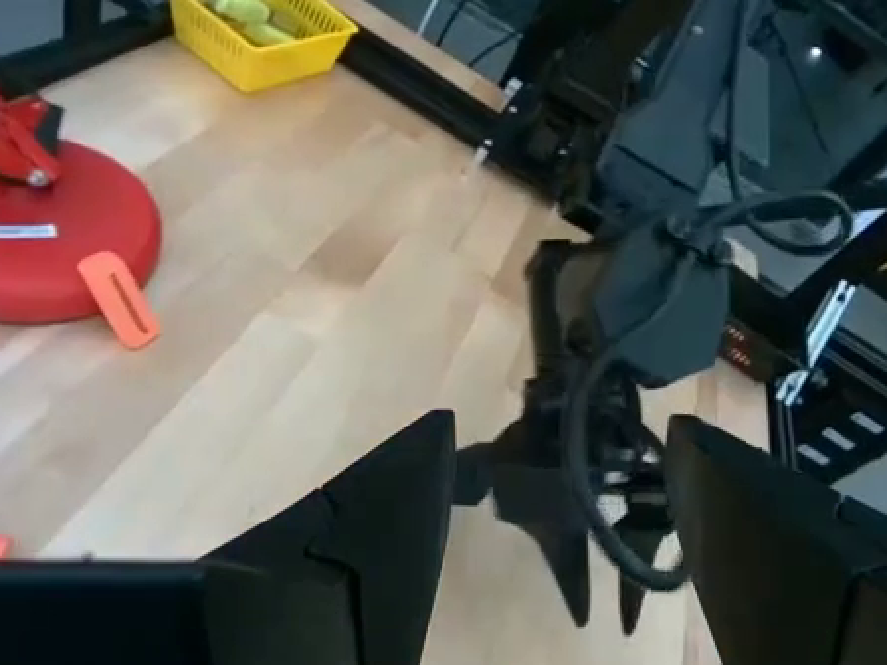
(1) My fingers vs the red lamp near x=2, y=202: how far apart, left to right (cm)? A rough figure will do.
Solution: 31 centimetres to the left
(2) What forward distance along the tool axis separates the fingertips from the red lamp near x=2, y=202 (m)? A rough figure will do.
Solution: ~0.29 metres
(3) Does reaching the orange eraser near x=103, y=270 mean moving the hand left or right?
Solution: left
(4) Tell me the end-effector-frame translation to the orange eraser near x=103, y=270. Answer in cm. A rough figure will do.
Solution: 25 centimetres to the left, 4 centimetres down, 27 centimetres forward
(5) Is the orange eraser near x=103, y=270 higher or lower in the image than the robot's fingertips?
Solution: higher
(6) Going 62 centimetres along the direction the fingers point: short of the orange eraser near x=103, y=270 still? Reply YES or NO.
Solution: NO
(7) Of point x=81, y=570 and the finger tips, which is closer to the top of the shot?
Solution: the finger tips
